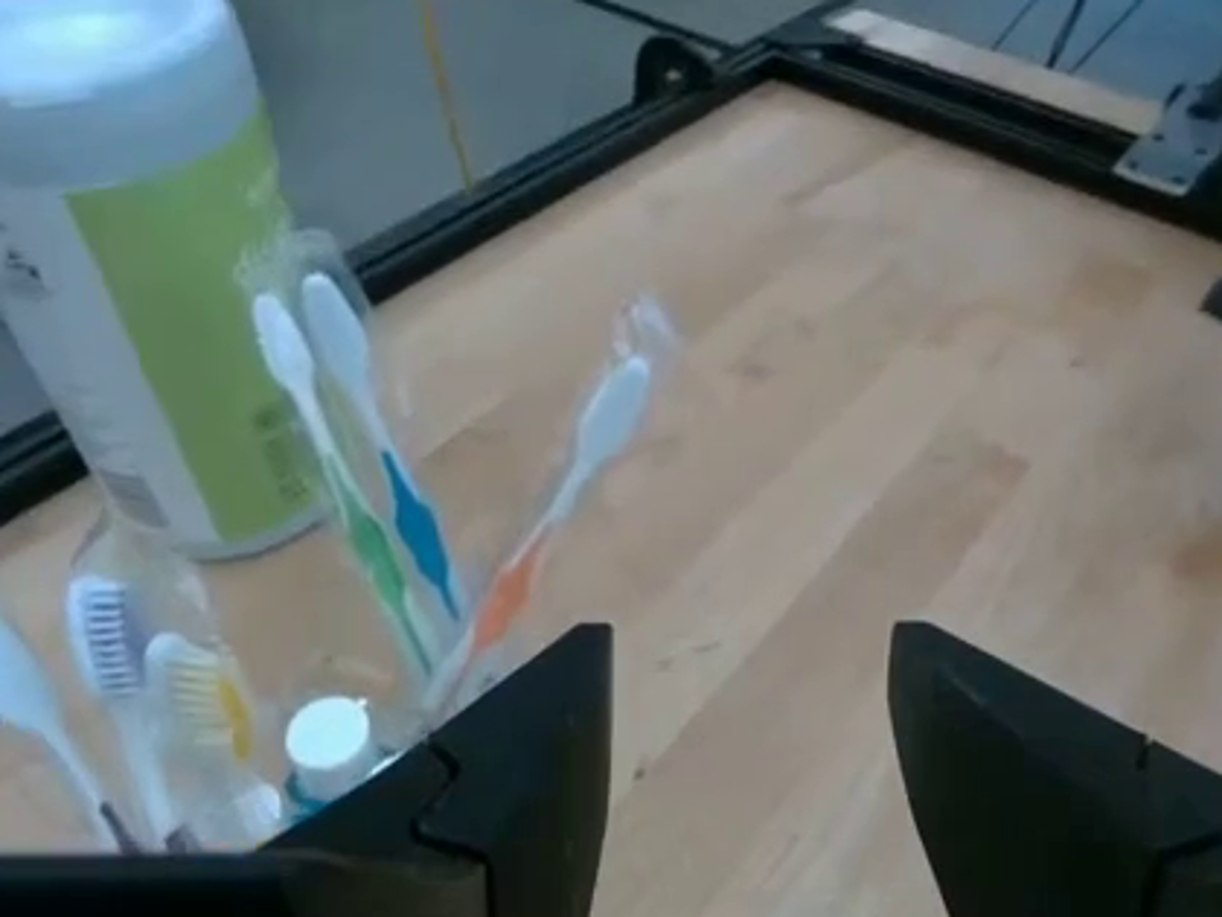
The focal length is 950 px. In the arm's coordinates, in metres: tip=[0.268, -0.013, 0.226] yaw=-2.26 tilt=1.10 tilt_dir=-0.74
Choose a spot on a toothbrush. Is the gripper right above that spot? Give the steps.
Toothbrush: at (333, 318)
Spot straight below the gripper: below the picture
Error right in the picture ~ -0.094 m
Error up in the picture ~ 0.149 m
Picture right, in the arm's axes = (cos(yaw), sin(yaw)) = (cos(-2.26), sin(-2.26)) = (-0.636, -0.772)
Picture up, in the arm's axes = (-sin(yaw), cos(yaw)) = (0.772, -0.636)
Move = error right * picture right + error up * picture up = -0.094 * (-0.636, -0.772) + 0.149 * (0.772, -0.636) = (0.175, -0.022) m
Target = tip + move = (0.268, -0.013) + (0.175, -0.022) = (0.443, -0.035) m
Distance to move = sqrt(0.175**2 + (-0.022)**2) = 0.176 m
Lined up (within 0.02 m)? 0.176 >= 0.02, so no
